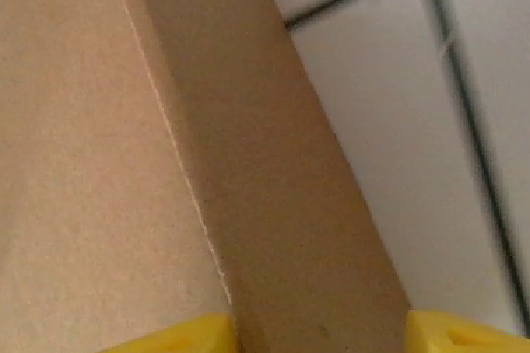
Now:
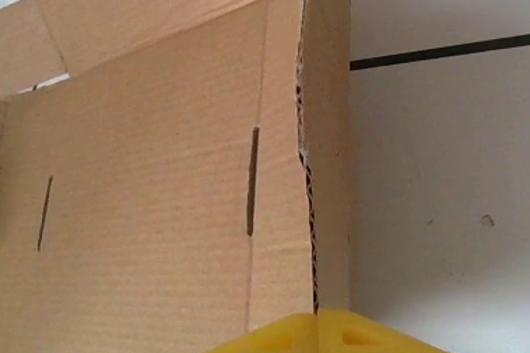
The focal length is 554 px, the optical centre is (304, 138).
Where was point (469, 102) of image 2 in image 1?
out of view
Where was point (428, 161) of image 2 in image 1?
out of view
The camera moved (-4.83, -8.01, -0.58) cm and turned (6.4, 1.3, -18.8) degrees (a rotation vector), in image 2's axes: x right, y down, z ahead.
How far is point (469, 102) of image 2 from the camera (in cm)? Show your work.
Same point in image 1: out of view, so can't triangulate
Depth by eye ≈ 18.2 cm
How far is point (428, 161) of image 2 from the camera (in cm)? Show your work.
Same point in image 1: out of view, so can't triangulate
Depth by eye ≈ 18.4 cm
